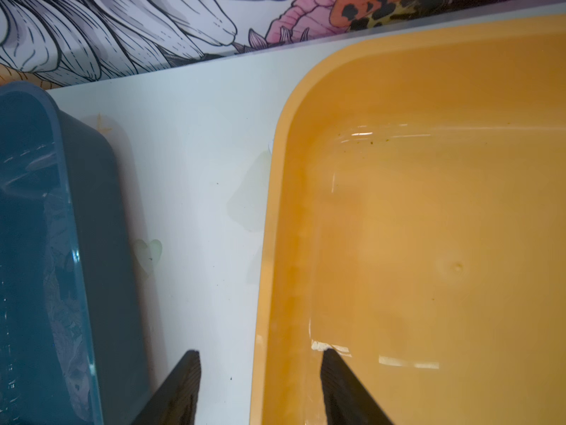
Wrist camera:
Q1. How far from the camera would you say the surface at <319, 315> is? Use millimeters. Digits only.
A1. 192

Q2. Give an estimate of the distance between the surface at <514, 310> and the surface at <84, 81>. Use millimeters. Digits only.
A2. 448

Q3. the depth at the surface at <514, 310>? Use millimeters. Digits only.
A3. 171

